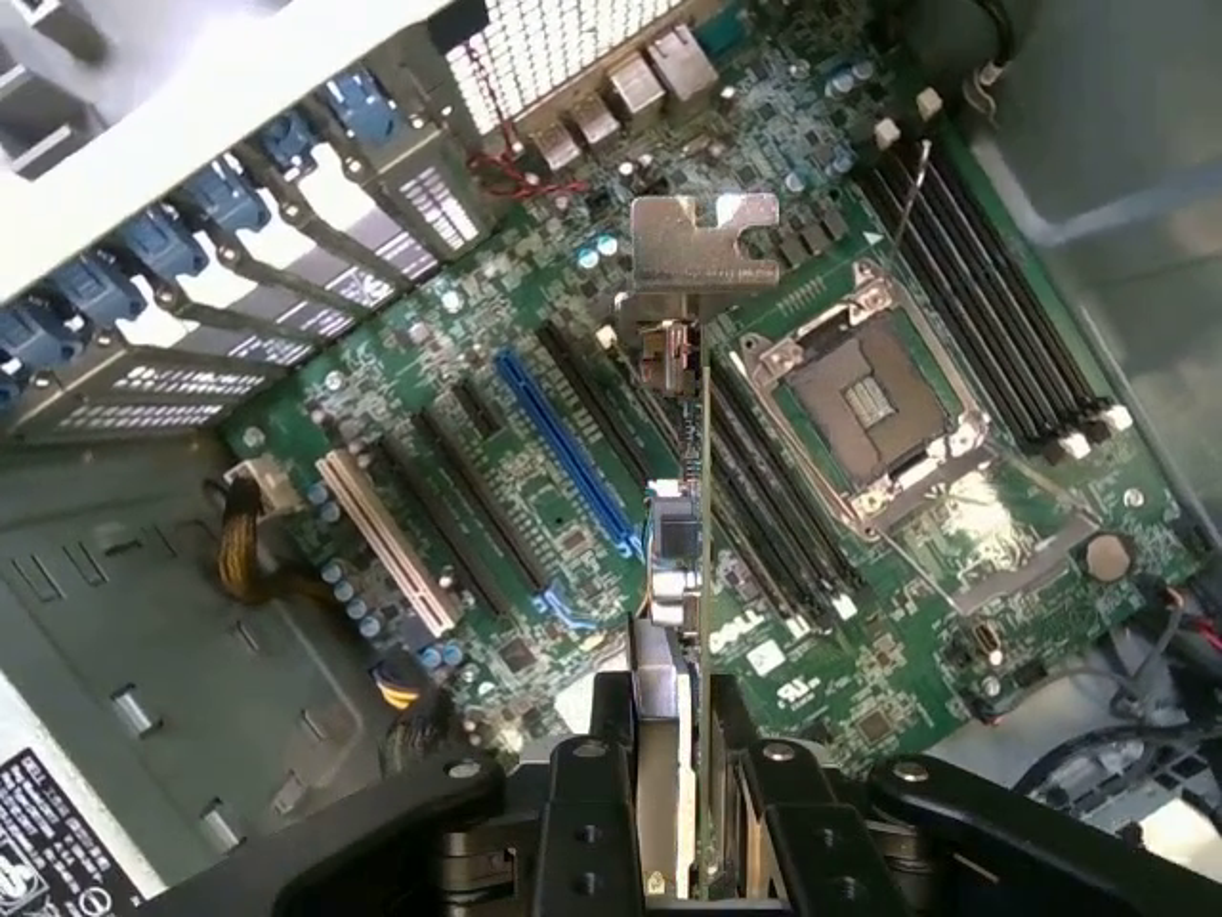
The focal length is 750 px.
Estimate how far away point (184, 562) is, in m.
0.252
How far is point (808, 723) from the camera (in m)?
0.320
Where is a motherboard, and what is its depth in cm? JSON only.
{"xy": [944, 507], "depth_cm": 31.4}
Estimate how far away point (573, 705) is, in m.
0.314
